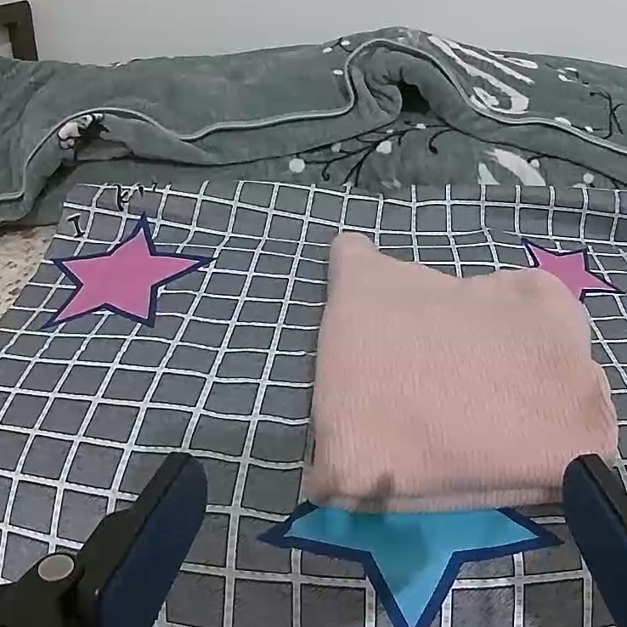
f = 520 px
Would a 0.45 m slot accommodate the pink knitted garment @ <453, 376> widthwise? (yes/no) Yes.
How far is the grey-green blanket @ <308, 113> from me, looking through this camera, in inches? 24 in.
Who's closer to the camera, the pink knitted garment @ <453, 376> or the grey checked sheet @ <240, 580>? The grey checked sheet.
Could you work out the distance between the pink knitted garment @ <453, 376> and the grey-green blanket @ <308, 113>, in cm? 44 cm.
